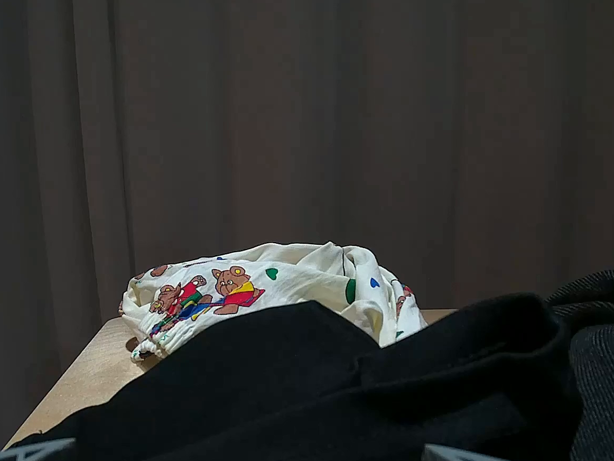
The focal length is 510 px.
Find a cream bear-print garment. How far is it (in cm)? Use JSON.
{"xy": [169, 302], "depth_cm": 31.3}
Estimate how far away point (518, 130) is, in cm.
95.7
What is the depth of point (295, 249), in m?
0.43
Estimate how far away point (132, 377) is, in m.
0.39
